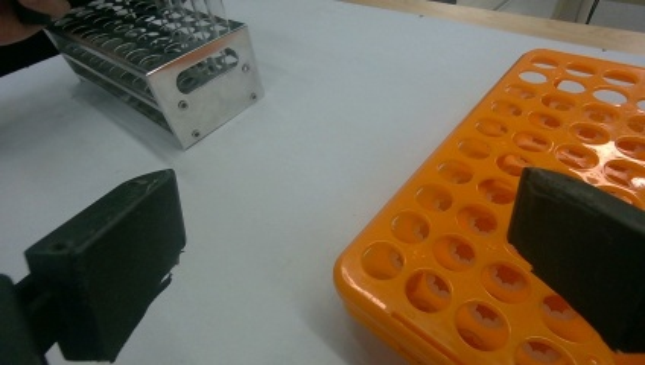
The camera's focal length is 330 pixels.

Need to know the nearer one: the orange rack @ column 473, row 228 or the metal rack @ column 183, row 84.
the orange rack
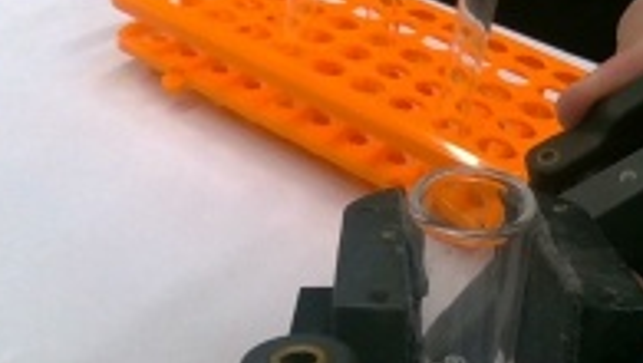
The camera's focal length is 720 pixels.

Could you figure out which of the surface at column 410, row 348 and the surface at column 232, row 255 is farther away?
the surface at column 232, row 255
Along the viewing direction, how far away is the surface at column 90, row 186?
0.331 metres
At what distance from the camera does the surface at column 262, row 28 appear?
0.368 metres
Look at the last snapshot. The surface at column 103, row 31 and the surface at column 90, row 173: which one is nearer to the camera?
the surface at column 90, row 173
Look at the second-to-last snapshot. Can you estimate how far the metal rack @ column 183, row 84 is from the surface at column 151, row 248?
0.241 metres
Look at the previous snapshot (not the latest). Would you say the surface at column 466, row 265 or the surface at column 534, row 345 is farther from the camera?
the surface at column 466, row 265
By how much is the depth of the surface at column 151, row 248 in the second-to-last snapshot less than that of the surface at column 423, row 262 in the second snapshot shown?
0.022 metres
